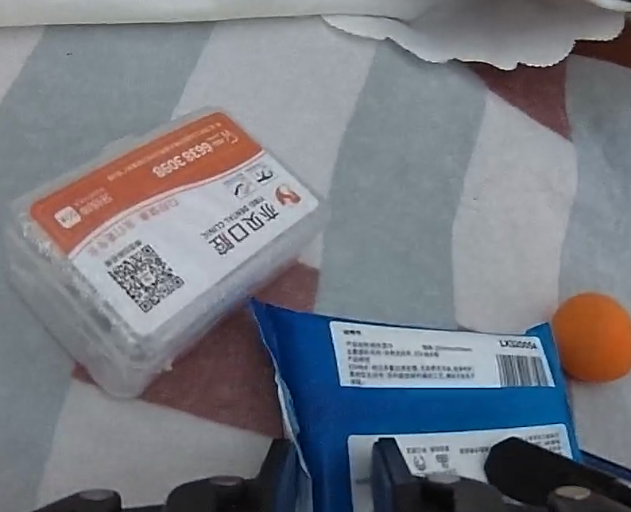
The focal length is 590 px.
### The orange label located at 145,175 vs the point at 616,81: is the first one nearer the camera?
Yes.

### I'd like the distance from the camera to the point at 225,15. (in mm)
227 mm.

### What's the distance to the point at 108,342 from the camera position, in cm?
13.8 cm.

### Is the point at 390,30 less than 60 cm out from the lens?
Yes.

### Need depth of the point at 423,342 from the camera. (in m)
0.190 m.

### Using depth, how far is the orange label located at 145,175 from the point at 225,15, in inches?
4.0 in.

